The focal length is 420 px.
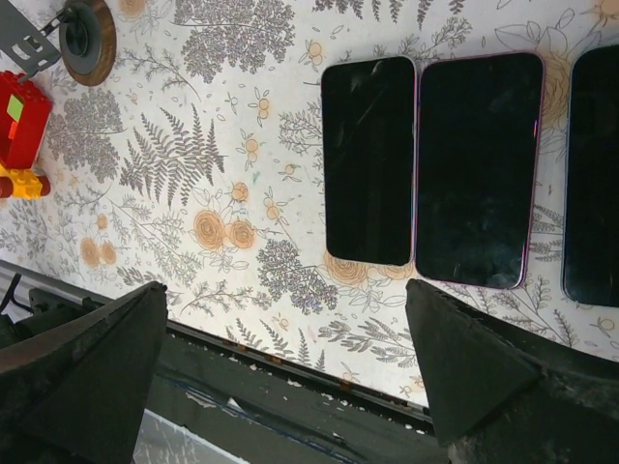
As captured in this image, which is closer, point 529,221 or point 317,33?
point 529,221

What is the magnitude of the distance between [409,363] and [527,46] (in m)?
0.232

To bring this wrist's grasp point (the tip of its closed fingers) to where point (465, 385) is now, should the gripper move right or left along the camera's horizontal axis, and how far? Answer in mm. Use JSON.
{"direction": "right", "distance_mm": 46}

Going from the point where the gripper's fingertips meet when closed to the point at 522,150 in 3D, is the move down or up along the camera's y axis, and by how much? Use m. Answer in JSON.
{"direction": "up", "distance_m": 0.069}

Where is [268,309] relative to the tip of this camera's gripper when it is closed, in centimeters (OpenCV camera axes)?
(-3.1, 5.3, 24.2)

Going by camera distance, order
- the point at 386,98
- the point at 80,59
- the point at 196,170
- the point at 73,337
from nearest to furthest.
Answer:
the point at 73,337 < the point at 386,98 < the point at 196,170 < the point at 80,59

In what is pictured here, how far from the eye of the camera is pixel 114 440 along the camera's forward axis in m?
0.101

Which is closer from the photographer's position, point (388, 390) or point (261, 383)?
point (388, 390)

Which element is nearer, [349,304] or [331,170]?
[331,170]

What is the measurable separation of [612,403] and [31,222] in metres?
0.685

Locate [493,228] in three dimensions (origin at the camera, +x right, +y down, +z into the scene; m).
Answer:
(0.118, -0.002, 0.273)

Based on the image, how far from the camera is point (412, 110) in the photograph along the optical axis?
282mm

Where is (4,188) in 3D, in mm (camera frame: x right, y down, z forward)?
(-370, -52, 484)

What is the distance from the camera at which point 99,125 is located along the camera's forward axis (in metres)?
0.459

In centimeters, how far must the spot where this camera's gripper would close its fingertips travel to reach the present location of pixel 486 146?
18.1

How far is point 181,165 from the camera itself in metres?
0.408

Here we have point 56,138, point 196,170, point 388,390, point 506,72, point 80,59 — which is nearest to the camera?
point 506,72

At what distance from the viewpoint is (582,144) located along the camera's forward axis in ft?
0.791

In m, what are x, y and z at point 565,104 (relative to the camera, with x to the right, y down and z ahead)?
(0.148, -0.074, 0.249)

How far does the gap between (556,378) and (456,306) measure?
0.146 feet

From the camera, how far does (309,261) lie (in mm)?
358

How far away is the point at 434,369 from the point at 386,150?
0.660 feet

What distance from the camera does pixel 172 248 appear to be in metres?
0.440

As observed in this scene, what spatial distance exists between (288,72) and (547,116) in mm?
184

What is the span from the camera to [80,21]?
1.387 ft

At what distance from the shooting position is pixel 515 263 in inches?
10.70

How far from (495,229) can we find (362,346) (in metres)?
0.144
